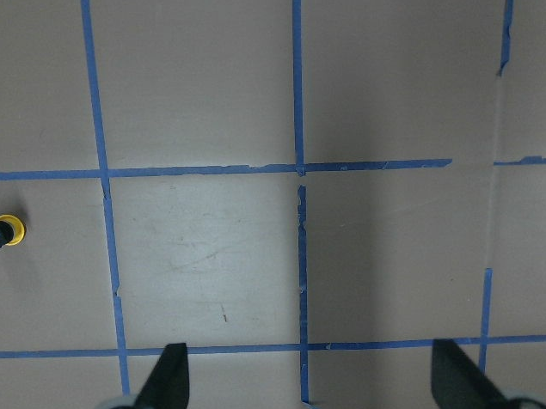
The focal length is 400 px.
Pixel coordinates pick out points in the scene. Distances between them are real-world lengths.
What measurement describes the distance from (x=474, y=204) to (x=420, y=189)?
0.073 meters

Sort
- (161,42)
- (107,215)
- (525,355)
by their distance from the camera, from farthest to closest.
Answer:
(525,355) → (107,215) → (161,42)

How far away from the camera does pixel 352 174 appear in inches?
19.40

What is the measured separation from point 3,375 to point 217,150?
42.3 cm

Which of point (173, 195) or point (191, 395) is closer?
point (173, 195)

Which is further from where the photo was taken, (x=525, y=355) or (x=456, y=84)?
(x=525, y=355)

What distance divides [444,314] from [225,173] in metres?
0.341

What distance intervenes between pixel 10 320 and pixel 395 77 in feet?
1.897

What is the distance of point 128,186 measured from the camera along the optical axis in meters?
0.494

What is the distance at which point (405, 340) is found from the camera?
0.533 meters

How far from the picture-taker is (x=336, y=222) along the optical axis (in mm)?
503

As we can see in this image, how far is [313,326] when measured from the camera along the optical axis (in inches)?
20.78

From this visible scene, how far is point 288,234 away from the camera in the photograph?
506 mm

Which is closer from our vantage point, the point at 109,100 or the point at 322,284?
the point at 109,100

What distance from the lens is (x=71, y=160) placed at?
0.488 metres

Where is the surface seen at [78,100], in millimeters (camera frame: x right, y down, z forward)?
(-231, -124, 476)

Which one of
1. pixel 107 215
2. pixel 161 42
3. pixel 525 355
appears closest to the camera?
pixel 161 42

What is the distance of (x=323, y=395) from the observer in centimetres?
54.6

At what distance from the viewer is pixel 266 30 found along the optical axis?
463mm

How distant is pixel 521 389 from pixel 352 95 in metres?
0.467

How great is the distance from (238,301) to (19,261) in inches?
11.21

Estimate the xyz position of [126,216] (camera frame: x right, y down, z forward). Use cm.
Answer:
(-18.3, 1.6, 50.1)

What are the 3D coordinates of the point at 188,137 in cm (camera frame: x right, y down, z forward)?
(-10.2, -8.2, 48.4)
